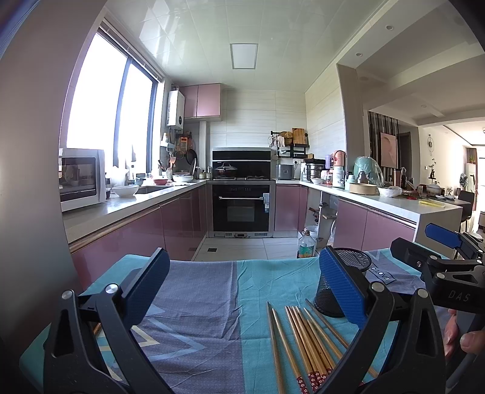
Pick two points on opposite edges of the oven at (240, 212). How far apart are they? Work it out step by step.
True size ≈ 77.9 cm
Opposite edges: (240, 237), (241, 180)
Apparent size = √((241 - 240)² + (237 - 180)²) = 57 px
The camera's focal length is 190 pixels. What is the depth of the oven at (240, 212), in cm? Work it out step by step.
Distance = focal length · true size / apparent size = 190 · 77.9 / 57 = 259.7 cm
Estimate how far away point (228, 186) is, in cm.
243.4
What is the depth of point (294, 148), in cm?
285.6
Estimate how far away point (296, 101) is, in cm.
275.8
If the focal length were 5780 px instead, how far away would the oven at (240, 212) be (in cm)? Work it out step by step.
Distance = focal length · true size / apparent size = 5780 · 77.9 / 57 = 7899.3 cm
